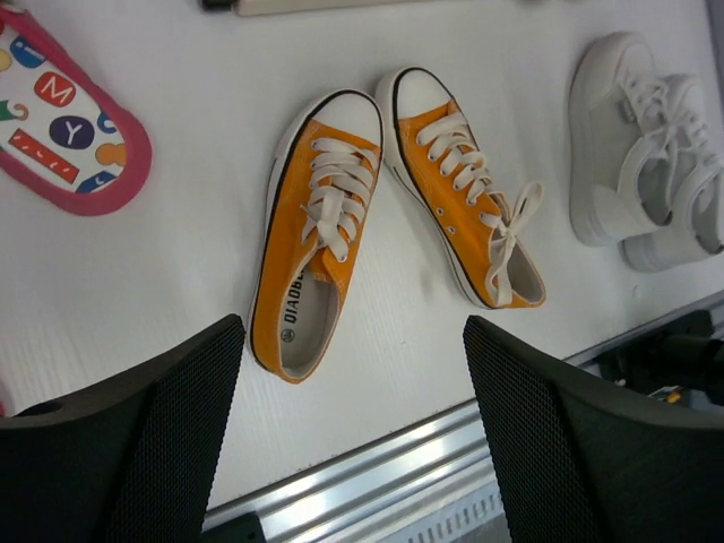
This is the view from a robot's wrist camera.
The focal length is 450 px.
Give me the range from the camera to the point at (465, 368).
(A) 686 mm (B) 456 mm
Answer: (B) 456 mm
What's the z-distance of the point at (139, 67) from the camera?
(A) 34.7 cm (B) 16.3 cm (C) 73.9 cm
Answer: (A) 34.7 cm
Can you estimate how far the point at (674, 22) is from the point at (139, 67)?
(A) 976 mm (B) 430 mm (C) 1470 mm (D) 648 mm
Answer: (D) 648 mm
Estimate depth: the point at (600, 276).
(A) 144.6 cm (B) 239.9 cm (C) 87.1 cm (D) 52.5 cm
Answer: (D) 52.5 cm
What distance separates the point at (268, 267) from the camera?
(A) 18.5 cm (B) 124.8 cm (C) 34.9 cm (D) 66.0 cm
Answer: (C) 34.9 cm
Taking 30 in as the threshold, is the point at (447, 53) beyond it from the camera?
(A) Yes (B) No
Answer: (B) No
